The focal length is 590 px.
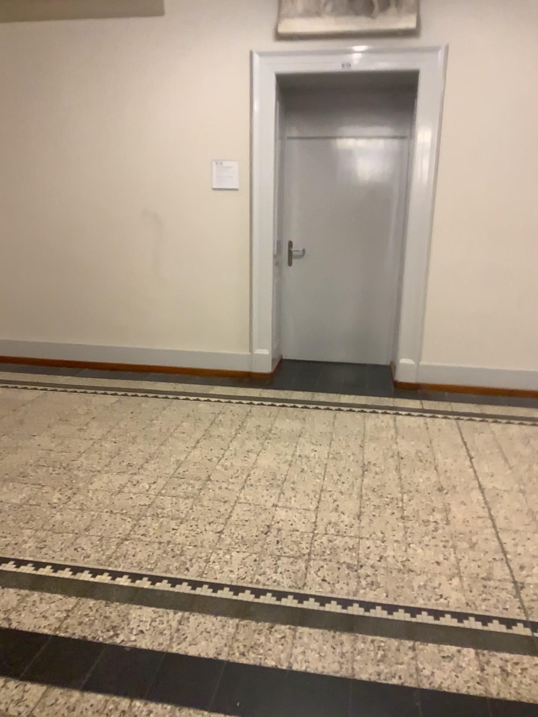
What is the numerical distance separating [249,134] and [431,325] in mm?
2036

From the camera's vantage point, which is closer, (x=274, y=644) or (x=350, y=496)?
(x=274, y=644)

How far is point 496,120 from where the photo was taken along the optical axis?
4207 millimetres

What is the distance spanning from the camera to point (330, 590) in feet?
7.29

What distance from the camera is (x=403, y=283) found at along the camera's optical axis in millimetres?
4660

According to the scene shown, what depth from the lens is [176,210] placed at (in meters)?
4.77

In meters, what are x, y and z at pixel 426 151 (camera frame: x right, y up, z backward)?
(1.16, 1.46, -4.34)

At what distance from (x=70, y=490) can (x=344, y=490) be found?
139 centimetres

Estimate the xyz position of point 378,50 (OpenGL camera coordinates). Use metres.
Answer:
(0.78, 2.12, -4.18)

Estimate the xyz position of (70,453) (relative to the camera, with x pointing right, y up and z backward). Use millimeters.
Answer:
(-1138, -593, -3404)

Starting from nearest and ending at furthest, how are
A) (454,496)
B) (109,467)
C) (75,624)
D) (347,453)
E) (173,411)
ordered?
(75,624) → (454,496) → (109,467) → (347,453) → (173,411)

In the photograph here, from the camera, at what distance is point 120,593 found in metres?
2.19

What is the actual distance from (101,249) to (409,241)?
8.26 ft

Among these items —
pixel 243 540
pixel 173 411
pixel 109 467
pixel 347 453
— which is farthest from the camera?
pixel 173 411

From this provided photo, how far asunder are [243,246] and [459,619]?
3.34 metres

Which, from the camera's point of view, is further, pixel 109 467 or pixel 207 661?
pixel 109 467

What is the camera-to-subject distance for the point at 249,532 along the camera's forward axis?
2.63 m

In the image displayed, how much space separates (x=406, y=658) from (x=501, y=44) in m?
3.97

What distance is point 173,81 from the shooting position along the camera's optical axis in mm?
4543

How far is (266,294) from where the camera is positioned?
4.83 m

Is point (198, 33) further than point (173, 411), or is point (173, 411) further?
point (198, 33)

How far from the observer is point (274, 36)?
4.32 meters

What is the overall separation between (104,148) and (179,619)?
388 centimetres
